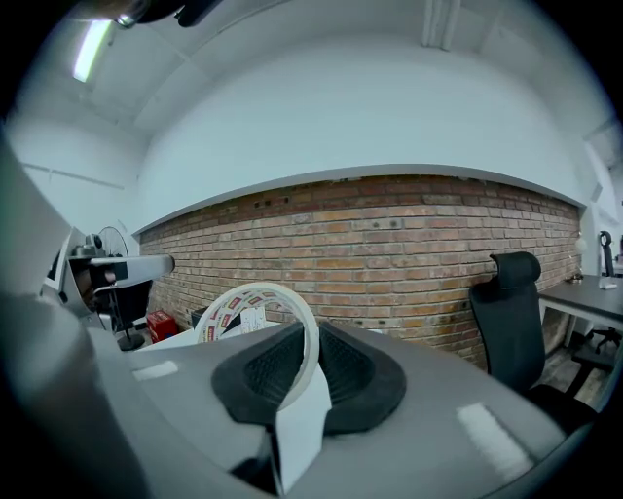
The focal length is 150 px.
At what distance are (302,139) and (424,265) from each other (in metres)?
0.885

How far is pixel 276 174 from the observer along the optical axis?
68.2 cm

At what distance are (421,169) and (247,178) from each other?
2.893 ft

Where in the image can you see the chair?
[511, 312]

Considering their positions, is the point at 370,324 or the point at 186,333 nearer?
the point at 186,333

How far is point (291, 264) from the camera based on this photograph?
78.5 centimetres

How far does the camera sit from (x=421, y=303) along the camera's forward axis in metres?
0.606

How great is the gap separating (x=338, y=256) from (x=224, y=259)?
0.754 metres

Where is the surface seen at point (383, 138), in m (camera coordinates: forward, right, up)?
(0.564, 0.340, 0.518)

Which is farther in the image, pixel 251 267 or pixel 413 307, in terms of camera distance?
pixel 251 267

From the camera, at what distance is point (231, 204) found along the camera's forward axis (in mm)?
920

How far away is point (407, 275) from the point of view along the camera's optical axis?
2.083 feet

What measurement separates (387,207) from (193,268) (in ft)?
4.741

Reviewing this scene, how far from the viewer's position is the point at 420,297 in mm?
610

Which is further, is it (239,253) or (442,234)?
(239,253)

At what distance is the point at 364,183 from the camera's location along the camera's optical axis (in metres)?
0.700

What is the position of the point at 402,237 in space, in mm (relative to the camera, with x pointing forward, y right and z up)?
(649, 444, 52)

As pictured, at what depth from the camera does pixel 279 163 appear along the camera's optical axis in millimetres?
682
